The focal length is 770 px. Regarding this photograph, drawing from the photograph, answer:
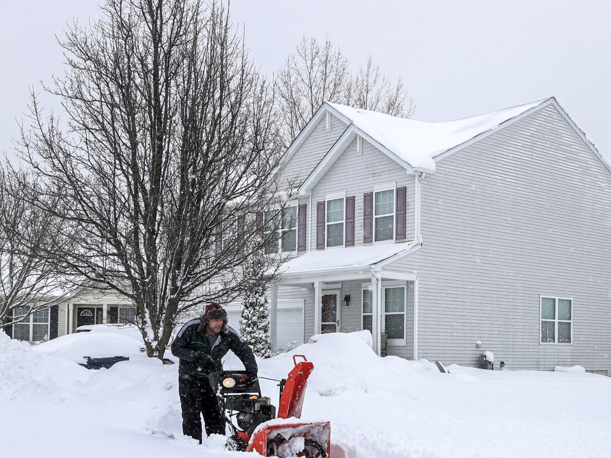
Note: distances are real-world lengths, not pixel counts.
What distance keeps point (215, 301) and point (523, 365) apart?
12372 millimetres

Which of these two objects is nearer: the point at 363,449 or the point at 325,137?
the point at 363,449

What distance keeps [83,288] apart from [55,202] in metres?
2.25

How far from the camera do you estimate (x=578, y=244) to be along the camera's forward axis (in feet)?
84.5

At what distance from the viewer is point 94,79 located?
13.9 metres

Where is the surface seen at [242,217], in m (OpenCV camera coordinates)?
(-1.13, -0.21, 14.11)

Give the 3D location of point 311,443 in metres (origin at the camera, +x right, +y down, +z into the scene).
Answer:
(0.07, 2.36, 8.49)

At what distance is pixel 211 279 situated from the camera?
16195 millimetres

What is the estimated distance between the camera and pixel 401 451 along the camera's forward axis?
30.9ft

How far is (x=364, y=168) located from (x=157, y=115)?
1081cm

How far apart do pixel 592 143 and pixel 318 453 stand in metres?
21.3

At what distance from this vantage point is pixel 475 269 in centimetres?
2288

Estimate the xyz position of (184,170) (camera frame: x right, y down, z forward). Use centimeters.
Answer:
(-203, -98, 1325)

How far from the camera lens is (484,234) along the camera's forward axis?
2323cm

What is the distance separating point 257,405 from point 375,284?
12102 millimetres

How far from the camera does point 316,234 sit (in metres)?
25.3

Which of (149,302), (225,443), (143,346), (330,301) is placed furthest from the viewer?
(330,301)

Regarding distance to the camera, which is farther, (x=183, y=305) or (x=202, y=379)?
(x=183, y=305)

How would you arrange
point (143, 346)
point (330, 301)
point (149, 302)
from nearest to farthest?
point (149, 302) < point (143, 346) < point (330, 301)

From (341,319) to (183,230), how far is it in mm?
11379

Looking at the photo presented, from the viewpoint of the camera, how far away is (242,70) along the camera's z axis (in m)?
14.1

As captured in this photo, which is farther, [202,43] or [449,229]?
[449,229]

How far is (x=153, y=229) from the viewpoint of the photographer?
44.8 ft
